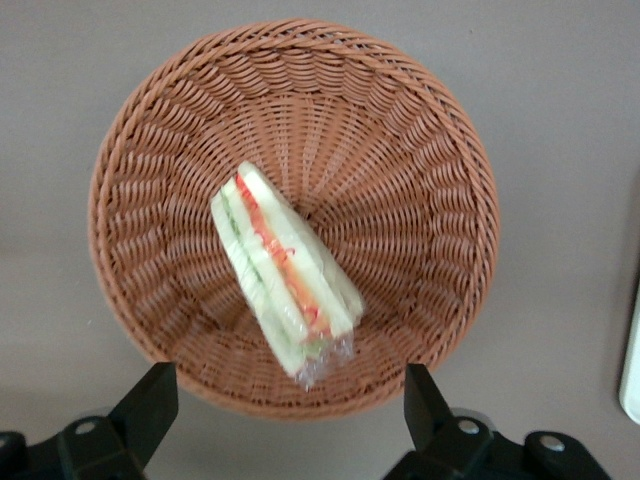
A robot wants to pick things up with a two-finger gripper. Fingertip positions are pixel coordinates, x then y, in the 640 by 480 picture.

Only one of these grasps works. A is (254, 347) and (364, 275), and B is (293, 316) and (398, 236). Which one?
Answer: A

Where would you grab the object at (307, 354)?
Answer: [[245, 322], [337, 254]]

